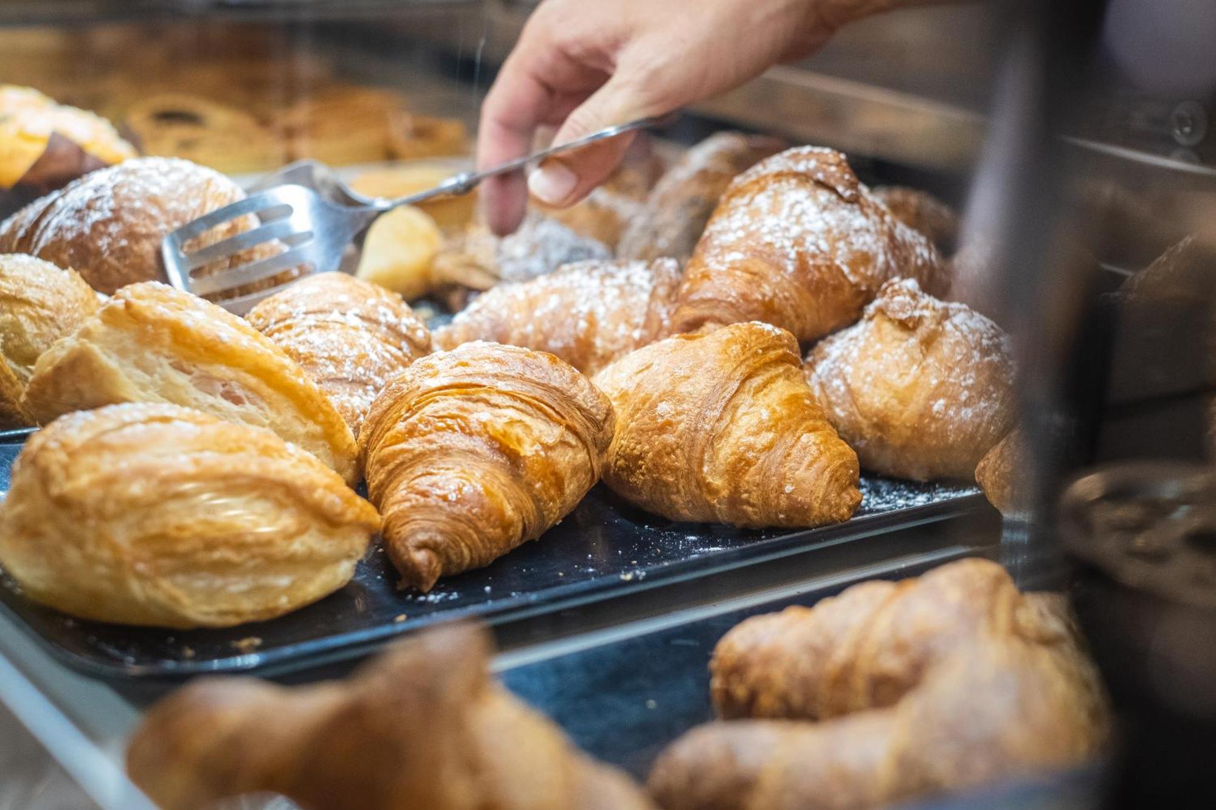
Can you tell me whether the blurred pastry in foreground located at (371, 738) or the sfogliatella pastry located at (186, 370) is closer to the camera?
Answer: The blurred pastry in foreground.
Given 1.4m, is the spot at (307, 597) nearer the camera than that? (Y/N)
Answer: Y.
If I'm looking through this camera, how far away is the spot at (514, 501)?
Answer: 0.630m.
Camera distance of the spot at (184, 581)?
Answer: 0.560m.
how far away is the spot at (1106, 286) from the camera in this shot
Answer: 0.500m.
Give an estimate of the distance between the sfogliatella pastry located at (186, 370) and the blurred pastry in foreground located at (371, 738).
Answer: 0.229m.
